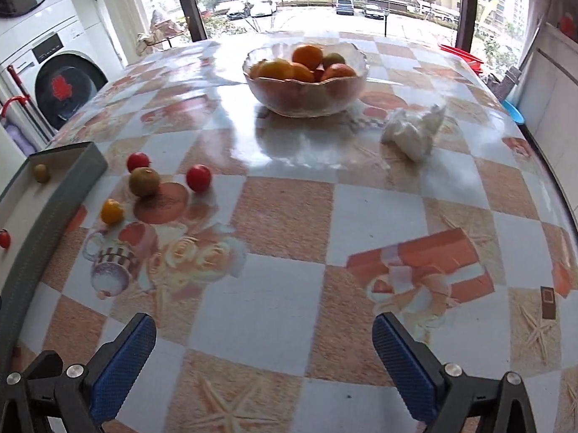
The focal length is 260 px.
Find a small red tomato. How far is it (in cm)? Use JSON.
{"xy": [198, 178], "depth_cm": 17.6}
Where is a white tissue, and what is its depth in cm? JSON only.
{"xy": [412, 130], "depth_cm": 14.6}
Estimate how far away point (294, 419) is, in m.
0.104
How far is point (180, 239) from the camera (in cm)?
17.0
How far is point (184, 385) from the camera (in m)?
0.121
